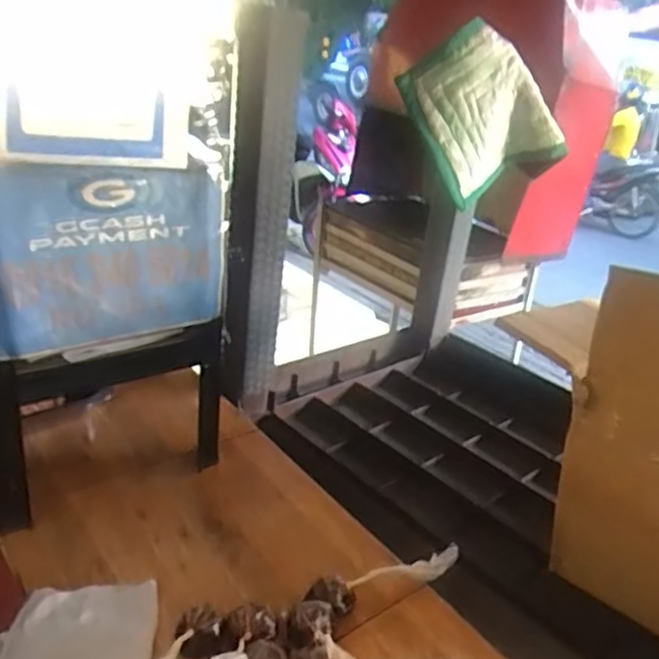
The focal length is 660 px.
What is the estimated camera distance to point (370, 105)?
1.871m

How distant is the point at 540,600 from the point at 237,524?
1.472ft

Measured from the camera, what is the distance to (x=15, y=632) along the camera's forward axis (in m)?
0.719

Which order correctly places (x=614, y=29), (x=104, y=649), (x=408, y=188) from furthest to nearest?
(x=408, y=188) > (x=614, y=29) > (x=104, y=649)

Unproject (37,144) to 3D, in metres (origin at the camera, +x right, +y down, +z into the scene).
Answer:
(-0.288, -0.183, 0.680)

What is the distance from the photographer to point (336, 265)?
2091 mm

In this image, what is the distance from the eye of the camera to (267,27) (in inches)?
36.76

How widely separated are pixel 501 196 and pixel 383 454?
49.38 inches

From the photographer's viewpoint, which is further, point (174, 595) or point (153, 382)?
point (153, 382)

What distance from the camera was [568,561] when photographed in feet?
2.988

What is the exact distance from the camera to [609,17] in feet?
5.225

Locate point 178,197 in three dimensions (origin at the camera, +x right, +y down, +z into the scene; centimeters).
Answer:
(-17.5, -15.5, 79.2)

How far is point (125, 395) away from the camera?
1128 mm

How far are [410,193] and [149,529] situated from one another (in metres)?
1.545

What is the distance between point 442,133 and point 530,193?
492 mm

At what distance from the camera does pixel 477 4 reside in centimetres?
178.4

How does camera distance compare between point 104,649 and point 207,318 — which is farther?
point 207,318

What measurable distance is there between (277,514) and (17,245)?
1.529 ft

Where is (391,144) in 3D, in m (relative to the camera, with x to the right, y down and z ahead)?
(0.190, -0.564, 2.004)

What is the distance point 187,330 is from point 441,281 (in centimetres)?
74.7

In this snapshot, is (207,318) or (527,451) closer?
(207,318)

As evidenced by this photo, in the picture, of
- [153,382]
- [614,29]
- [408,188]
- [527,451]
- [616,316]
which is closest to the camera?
[616,316]

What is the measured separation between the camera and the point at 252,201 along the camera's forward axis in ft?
3.429
